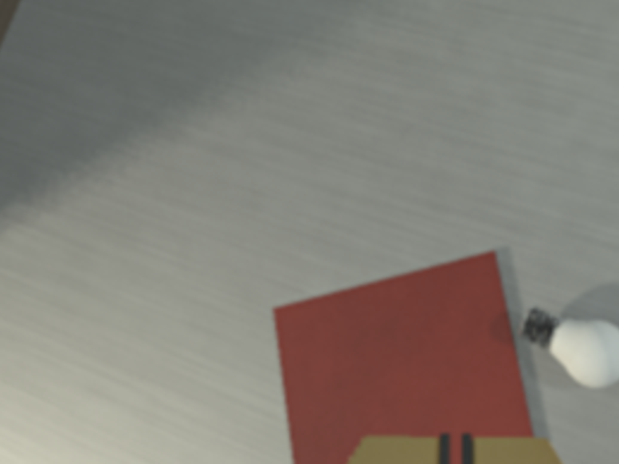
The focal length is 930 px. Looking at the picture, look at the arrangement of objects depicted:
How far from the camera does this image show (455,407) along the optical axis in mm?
313

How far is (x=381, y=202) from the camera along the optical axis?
1.127ft

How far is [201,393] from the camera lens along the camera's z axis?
0.360 m

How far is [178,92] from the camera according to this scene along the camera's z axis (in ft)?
1.293

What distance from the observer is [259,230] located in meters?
0.364

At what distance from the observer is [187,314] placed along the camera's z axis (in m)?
0.370

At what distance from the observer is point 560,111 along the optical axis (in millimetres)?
320

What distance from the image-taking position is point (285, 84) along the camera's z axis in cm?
37.2
